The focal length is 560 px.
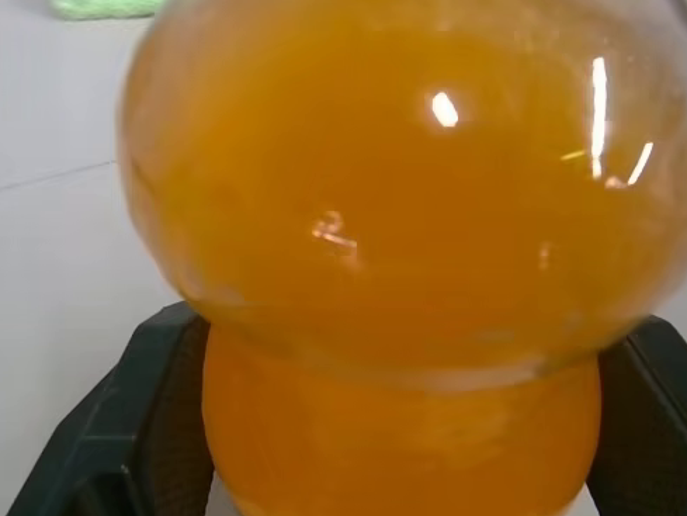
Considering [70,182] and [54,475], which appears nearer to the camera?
[54,475]

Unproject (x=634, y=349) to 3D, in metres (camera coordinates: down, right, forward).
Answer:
(0.012, 0.037, 0.071)

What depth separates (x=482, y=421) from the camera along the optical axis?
6.4 cm

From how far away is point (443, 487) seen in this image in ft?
0.20

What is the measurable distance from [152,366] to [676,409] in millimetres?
62

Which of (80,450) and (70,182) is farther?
(70,182)

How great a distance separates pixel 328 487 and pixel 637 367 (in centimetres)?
4.1

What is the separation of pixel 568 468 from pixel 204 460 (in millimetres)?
47

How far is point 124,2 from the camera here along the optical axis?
0.29 m

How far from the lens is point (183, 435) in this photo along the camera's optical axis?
68 millimetres

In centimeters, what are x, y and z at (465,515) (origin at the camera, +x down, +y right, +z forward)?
(2.9, 1.4, 6.2)

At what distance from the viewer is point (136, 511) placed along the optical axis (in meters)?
0.06

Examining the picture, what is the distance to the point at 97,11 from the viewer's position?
299mm

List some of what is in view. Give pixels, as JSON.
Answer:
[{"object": "bottle", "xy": [405, 222]}]

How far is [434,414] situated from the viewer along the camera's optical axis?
63 millimetres

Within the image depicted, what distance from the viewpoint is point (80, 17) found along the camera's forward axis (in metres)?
0.32
